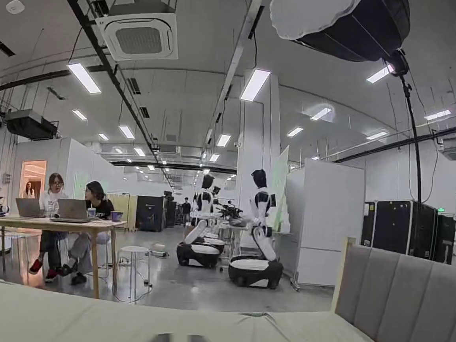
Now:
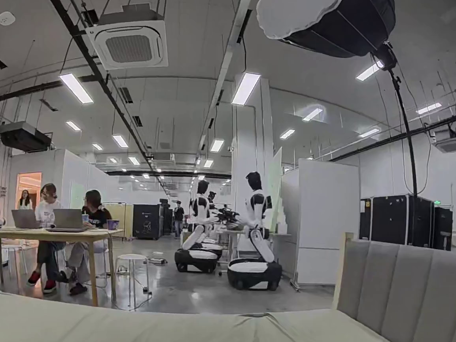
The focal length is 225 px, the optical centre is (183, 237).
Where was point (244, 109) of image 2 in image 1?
[252, 105]
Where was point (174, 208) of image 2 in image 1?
[178, 200]
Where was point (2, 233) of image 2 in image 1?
[6, 221]
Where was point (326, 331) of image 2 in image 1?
[323, 335]
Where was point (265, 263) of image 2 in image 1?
[266, 261]
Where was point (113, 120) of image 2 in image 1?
[120, 110]
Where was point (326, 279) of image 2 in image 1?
[326, 280]
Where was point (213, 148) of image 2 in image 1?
[219, 143]
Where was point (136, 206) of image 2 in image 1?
[140, 198]
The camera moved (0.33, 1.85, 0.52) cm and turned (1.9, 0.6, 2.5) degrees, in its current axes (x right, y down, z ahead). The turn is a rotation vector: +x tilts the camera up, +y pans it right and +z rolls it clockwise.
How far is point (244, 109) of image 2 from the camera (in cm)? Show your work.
Match in image 1: (252, 105)
Lens distortion: too large to triangulate
Depth ≈ 537.6 cm
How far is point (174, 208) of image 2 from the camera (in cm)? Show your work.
Match in image 1: (178, 200)
Lens distortion: small
Corrected for the turn = (178, 200) rotated by (-1.9, -0.6, -2.5) degrees = (174, 208)
Disparity in x = 174 - 174 = 0 px, too small to triangulate
Depth ≈ 821.9 cm
